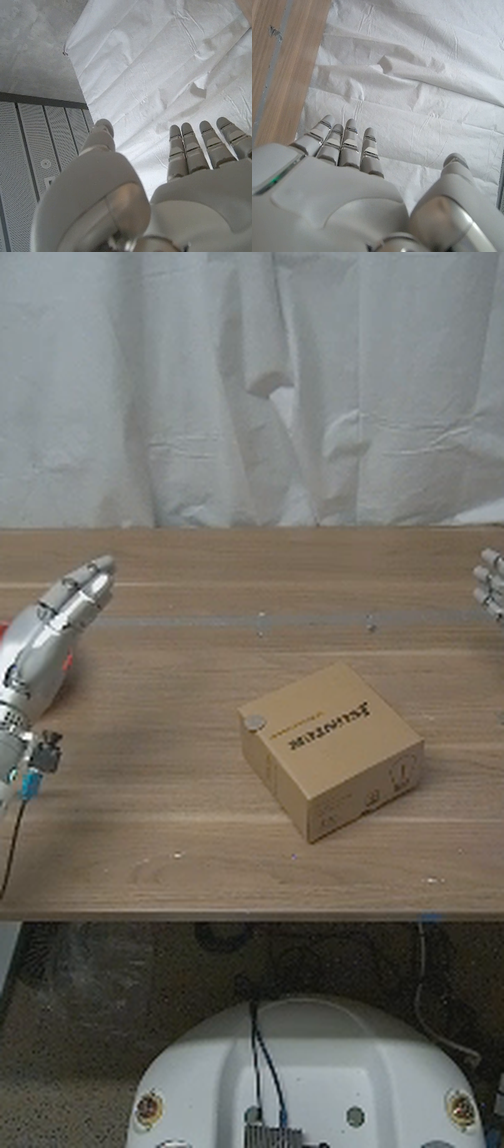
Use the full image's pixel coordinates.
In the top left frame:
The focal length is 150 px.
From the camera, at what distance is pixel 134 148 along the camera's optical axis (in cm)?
76.7

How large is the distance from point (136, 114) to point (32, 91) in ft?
3.649

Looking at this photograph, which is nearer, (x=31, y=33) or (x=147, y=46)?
(x=147, y=46)

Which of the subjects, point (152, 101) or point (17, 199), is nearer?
point (152, 101)

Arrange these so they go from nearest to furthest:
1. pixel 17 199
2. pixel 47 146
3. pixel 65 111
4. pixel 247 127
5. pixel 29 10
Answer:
1. pixel 247 127
2. pixel 29 10
3. pixel 17 199
4. pixel 47 146
5. pixel 65 111

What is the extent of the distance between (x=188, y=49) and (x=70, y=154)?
4.250 feet

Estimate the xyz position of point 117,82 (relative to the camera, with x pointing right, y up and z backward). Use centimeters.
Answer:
(-3.3, 20.9, -86.0)

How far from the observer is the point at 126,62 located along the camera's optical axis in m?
0.823

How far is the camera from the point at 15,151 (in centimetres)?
127.9

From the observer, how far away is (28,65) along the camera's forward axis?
49.72 inches

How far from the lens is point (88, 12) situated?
989 millimetres

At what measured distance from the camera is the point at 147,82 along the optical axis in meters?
0.739

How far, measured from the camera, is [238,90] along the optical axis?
1.608 ft

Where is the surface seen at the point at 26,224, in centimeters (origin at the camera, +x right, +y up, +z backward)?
(-62.4, -59.1, -113.2)

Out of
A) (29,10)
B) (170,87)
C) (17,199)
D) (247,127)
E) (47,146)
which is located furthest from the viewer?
(47,146)

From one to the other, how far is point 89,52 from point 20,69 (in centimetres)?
58.3

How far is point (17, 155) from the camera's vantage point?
1274 mm

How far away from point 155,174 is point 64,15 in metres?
0.999

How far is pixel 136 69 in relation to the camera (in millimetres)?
781

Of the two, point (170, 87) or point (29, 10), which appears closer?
point (170, 87)

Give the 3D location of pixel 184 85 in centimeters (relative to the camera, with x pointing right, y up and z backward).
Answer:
(24.5, 15.7, -61.7)

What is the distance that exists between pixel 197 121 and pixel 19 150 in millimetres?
1273

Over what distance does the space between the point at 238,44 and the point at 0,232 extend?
1.495 meters
